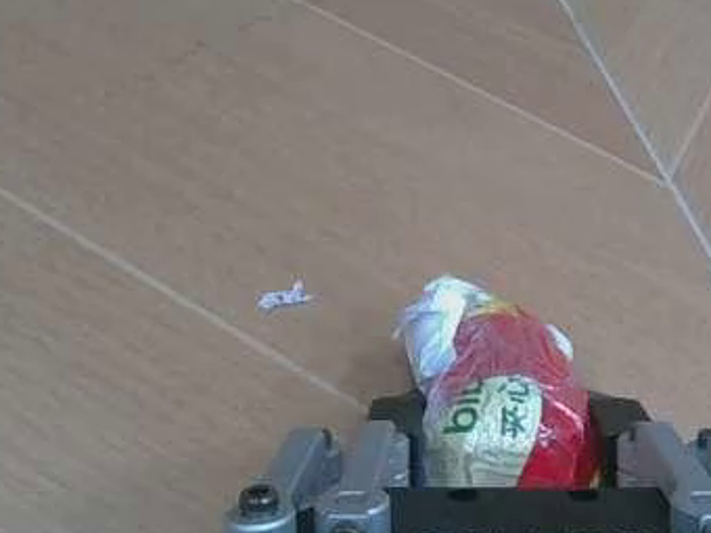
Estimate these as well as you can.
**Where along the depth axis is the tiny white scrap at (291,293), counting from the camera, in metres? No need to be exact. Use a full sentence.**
The tiny white scrap at (291,293) sits 0.25 m from the camera.

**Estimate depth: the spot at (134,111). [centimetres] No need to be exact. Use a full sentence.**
The spot at (134,111) has a depth from the camera of 29 cm.

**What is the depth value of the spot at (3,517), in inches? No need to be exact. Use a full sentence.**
The range from the camera to the spot at (3,517) is 8 in.

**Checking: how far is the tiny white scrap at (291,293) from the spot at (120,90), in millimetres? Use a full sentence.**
The tiny white scrap at (291,293) and the spot at (120,90) are 104 mm apart.

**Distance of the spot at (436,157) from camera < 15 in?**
Yes

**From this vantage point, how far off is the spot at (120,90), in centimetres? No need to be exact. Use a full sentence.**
From the lens, the spot at (120,90) is about 29 cm away.

